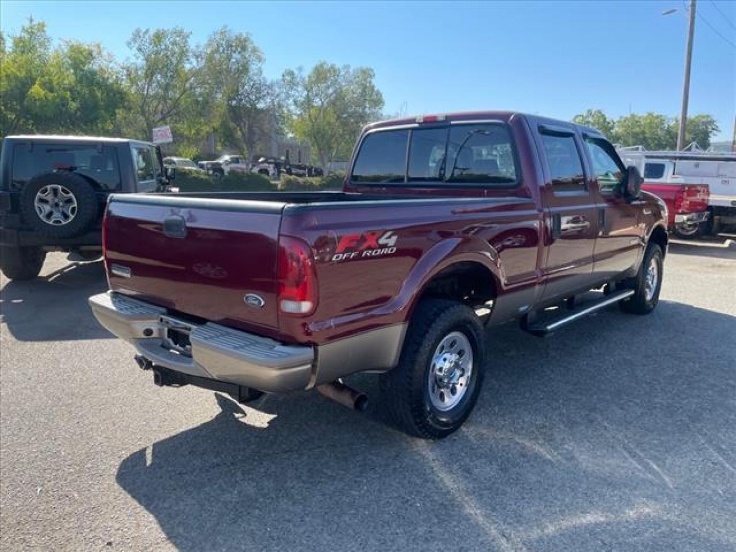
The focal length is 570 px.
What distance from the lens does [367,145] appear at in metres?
5.23

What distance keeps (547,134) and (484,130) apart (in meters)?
0.56

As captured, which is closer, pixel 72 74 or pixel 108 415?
pixel 108 415

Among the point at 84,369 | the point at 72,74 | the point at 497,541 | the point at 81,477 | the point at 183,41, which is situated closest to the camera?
the point at 497,541

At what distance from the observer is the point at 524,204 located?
404 centimetres

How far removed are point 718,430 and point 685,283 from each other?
5.70 m

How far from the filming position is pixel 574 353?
204 inches

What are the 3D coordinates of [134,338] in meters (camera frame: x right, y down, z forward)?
(-1.37, 0.37, 3.36)

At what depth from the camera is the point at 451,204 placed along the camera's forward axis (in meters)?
3.41

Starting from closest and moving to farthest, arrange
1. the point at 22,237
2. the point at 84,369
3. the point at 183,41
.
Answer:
1. the point at 84,369
2. the point at 22,237
3. the point at 183,41

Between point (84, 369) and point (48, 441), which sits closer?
point (48, 441)

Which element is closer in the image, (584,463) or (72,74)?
(584,463)

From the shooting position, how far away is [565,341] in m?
5.54

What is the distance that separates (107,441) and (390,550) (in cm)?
200

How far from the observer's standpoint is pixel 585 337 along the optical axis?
5.67m

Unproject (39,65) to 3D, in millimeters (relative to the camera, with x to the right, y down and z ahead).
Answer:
(-15235, -9743, 26469)

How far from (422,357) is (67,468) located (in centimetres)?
210

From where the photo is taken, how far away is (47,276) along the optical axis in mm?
8609

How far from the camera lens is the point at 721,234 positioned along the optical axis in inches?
598

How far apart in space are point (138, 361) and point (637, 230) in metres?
4.89

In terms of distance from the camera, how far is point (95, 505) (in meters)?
2.87

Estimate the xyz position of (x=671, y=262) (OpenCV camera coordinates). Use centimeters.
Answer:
(581, -25, 1093)

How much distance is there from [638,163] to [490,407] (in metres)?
13.2
